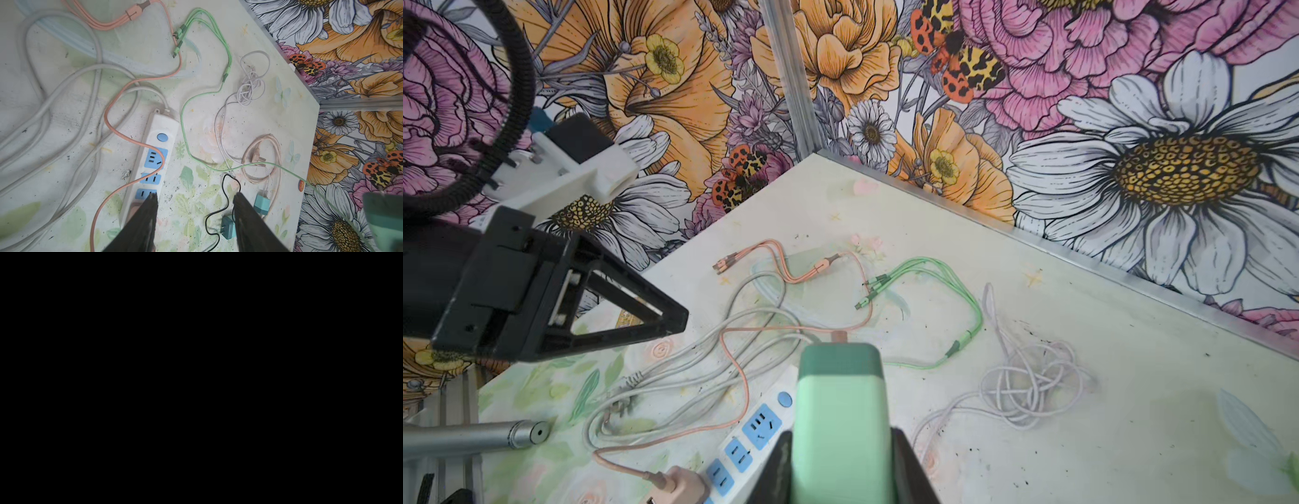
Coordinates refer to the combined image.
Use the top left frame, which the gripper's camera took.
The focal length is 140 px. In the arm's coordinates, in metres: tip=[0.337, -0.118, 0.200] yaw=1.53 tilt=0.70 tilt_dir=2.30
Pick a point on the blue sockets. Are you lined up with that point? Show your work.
Blue sockets: pixel (153, 158)
Going straight down, the gripper lands at: (142, 154)
Error right in the image ≈ 0.017 m
Error up in the image ≈ -0.008 m
Image right, in the arm's axes = (cos(yaw), sin(yaw)) = (cos(1.53), sin(1.53)) = (0.041, 0.999)
Image up, in the arm's axes = (-sin(yaw), cos(yaw)) = (-0.999, 0.041)
Move = error right × image right + error up × image up = 0.017 × (0.041, 0.999) + (-0.008) × (-0.999, 0.041) = (0.009, 0.017) m
New position = tip + move = (0.337, -0.118) + (0.009, 0.017) = (0.346, -0.101) m
Length of the move = √(0.009² + 0.017²) = 0.019 m
Lined up (within 0.02 m)? 0.019 < 0.02, so yes
